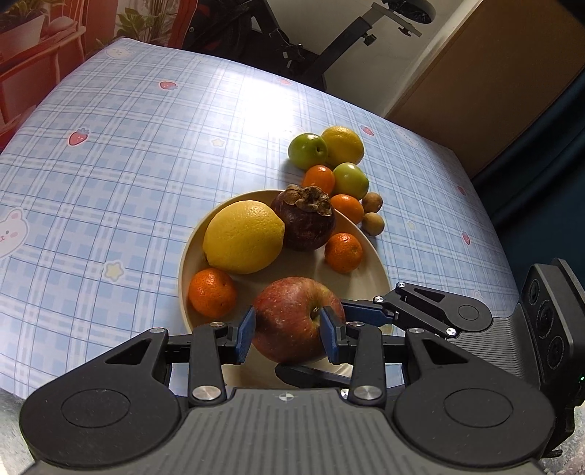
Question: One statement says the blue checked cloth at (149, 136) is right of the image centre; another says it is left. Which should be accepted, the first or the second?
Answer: The second.

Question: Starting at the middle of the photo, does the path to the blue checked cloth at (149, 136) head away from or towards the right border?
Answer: Away from.

